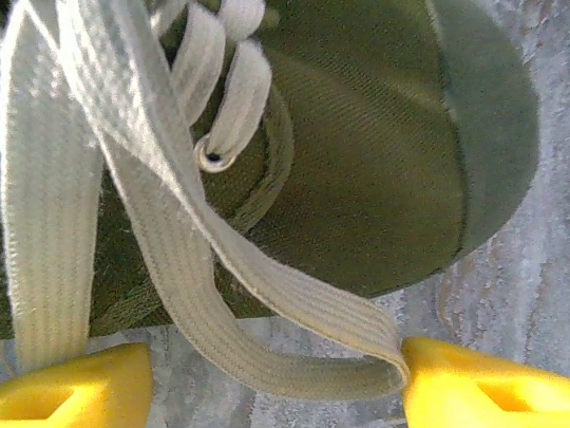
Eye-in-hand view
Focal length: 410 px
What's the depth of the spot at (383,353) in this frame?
about 7.8 cm
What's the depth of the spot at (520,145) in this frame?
about 12.0 cm
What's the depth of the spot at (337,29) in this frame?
about 9.9 cm
